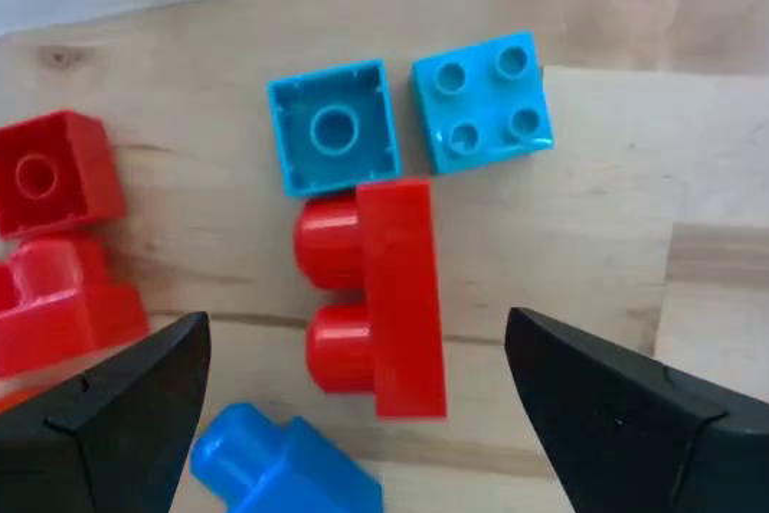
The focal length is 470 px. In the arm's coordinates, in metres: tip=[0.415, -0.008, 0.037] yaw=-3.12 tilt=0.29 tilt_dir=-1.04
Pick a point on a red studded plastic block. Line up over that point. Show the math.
Red studded plastic block: pixel (28, 311)
Spot straight below the gripper: (373, 324)
Offset right in the picture ≈ -0.097 m
Offset up in the picture ≈ 0.001 m
Picture right, in the arm's axes = (cos(yaw), sin(yaw)) = (cos(-3.12), sin(-3.12)) = (-1.000, -0.022)
Picture up, in the arm's axes = (-sin(yaw), cos(yaw)) = (0.022, -1.000)
Move = offset right * picture right + offset up * picture up = -0.097 * (-1.000, -0.022) + 0.001 * (0.022, -1.000) = (0.097, 0.001) m
Target = tip + move = (0.415, -0.008) + (0.097, 0.001) = (0.512, -0.007) m
Length of the move = sqrt(0.097^2 + 0.001^2) = 0.097 m
Already lined up (within 0.02 m)? 0.097 >= 0.02, so no
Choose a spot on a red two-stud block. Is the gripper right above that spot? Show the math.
Red two-stud block: pixel (363, 231)
Spot straight below the gripper: (373, 324)
Offset right in the picture ≈ -0.002 m
Offset up in the picture ≈ 0.024 m
Picture right, in the arm's axes = (cos(yaw), sin(yaw)) = (cos(-3.12), sin(-3.12)) = (-1.000, -0.022)
Picture up, in the arm's axes = (-sin(yaw), cos(yaw)) = (0.022, -1.000)
Move = offset right * picture right + offset up * picture up = -0.002 * (-1.000, -0.022) + 0.024 * (0.022, -1.000) = (0.003, -0.024) m
Target = tip + move = (0.415, -0.008) + (0.003, -0.024) = (0.418, -0.032) m
Length of the move = sqrt(0.003^2 + (-0.024)^2) = 0.024 m
Lined up (within 0.02 m)? 0.024 >= 0.02, so no
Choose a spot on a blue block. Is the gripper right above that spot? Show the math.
Blue block: pixel (478, 92)
Spot straight below the gripper: (373, 324)
Offset right in the picture ≈ 0.027 m
Offset up in the picture ≈ 0.060 m
Picture right, in the arm's axes = (cos(yaw), sin(yaw)) = (cos(-3.12), sin(-3.12)) = (-1.000, -0.022)
Picture up, in the arm's axes = (-sin(yaw), cos(yaw)) = (0.022, -1.000)
Move = offset right * picture right + offset up * picture up = 0.027 * (-1.000, -0.022) + 0.060 * (0.022, -1.000) = (-0.026, -0.061) m
Target = tip + move = (0.415, -0.008) + (-0.026, -0.061) = (0.389, -0.069) m
Length of the move = sqrt((-0.026)^2 + (-0.061)^2) = 0.066 m
Lined up (within 0.02 m)? 0.066 >= 0.02, so no
